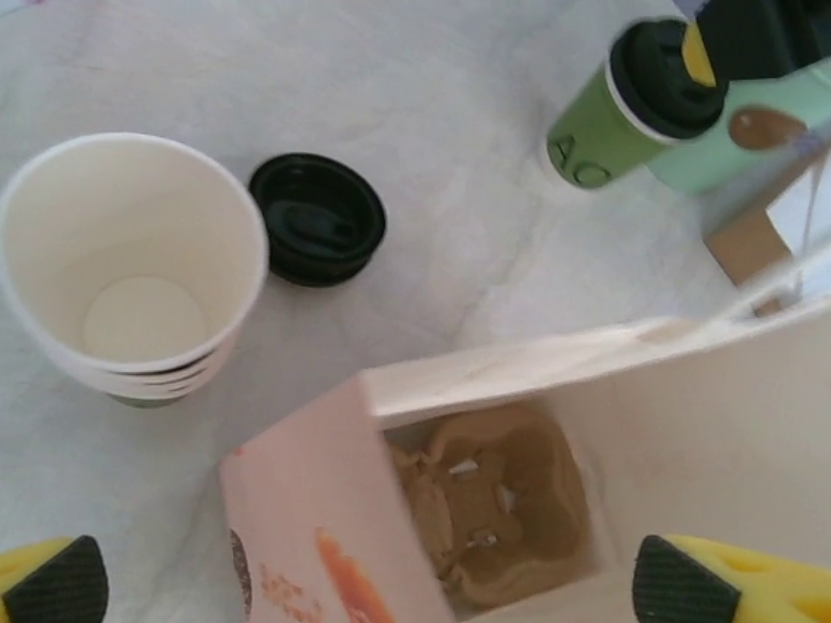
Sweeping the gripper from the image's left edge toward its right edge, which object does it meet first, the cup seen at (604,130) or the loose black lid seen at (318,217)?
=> the loose black lid
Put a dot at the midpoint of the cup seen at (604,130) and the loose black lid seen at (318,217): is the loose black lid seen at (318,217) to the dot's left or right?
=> left
